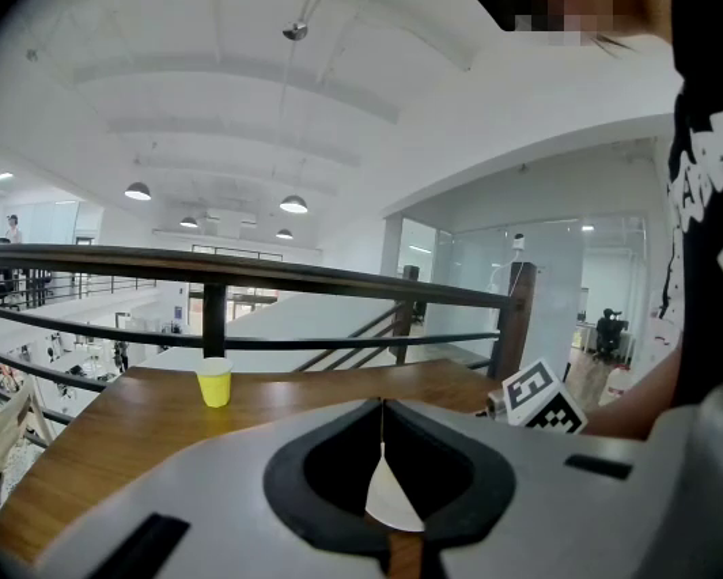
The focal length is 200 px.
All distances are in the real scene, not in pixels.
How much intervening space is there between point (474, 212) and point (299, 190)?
403.2 centimetres

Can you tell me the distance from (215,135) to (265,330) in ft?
12.81

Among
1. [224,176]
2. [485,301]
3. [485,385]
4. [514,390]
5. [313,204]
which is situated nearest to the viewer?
[514,390]

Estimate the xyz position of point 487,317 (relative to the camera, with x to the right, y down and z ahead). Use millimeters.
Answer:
(2082, 456, 3021)

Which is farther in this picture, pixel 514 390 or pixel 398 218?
pixel 398 218

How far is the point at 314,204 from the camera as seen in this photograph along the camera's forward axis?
5239 millimetres

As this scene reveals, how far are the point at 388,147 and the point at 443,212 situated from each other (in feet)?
5.38

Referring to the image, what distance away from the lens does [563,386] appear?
0.12 metres

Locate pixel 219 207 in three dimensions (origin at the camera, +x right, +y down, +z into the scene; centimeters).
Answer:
(-391.2, -226.3, 490.5)

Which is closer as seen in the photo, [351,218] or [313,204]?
[351,218]

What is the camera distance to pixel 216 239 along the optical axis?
515.6 centimetres

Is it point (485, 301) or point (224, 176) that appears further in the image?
point (224, 176)

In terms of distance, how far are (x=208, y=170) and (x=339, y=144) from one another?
118.55 inches

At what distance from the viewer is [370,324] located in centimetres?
237.5

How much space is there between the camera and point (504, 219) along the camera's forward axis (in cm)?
286.7

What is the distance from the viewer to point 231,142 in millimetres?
3191

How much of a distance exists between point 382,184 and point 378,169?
1.375 ft

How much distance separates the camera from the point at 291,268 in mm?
560

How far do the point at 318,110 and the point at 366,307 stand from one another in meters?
3.13

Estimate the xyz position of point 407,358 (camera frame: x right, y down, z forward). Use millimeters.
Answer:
(646, 989, 2795)

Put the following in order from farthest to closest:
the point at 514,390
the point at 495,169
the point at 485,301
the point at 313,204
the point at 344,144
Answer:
the point at 313,204 → the point at 344,144 → the point at 495,169 → the point at 485,301 → the point at 514,390

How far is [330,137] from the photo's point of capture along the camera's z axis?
327.2 cm

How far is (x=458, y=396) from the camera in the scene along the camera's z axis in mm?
458
